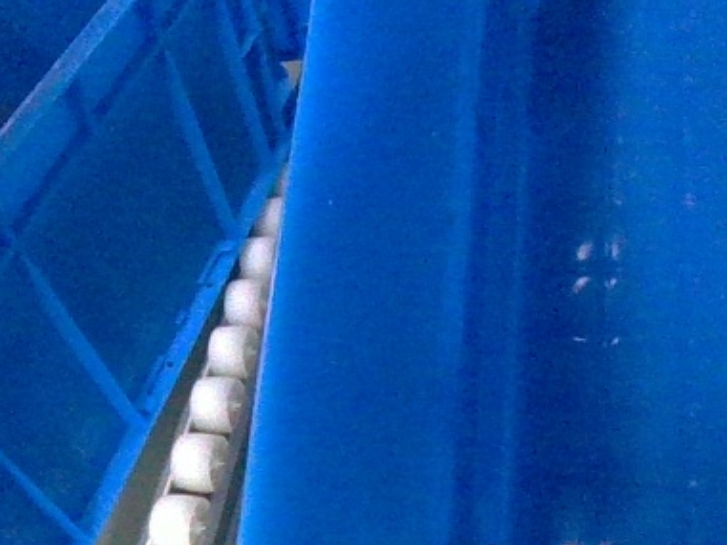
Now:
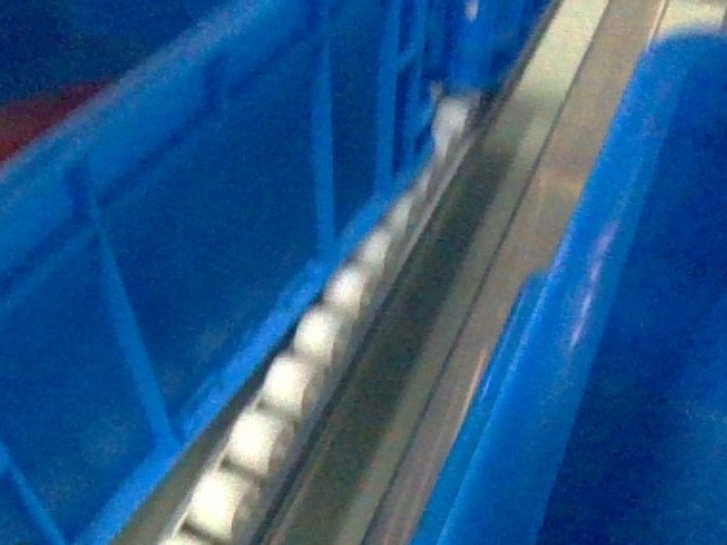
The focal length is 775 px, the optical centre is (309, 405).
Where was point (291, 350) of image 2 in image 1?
[224, 320]
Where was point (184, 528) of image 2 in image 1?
[171, 488]
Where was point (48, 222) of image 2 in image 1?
out of view
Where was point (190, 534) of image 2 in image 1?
[177, 492]
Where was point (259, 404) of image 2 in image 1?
[208, 371]
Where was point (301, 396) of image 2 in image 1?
[242, 355]
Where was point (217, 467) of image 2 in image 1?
[186, 431]
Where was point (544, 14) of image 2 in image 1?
out of view
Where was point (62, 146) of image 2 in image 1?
out of view
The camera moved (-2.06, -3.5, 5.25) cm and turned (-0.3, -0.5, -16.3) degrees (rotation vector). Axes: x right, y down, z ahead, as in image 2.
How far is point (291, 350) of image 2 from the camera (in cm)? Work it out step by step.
Same point in image 1: (224, 320)
Lens distortion: small
With the camera's turn undone = (224, 320) rotated by (0.3, 0.5, 16.3) degrees = (259, 297)
Shift in y = 297 - 350 = -53 px
Pixels from centre = 297 - 405 = -108 px
Depth = (focal length × move down - pixels from centre × move ahead) / shift = (775 × (-3.5) - (-108) × 5.25) / (-53) = (-2712.5 - (-567)) / (-53) = -2145.5 / (-53) = 40.5 cm
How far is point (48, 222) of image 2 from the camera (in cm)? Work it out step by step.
Same point in image 1: out of view, so can't triangulate
Depth ≈ 22.7 cm
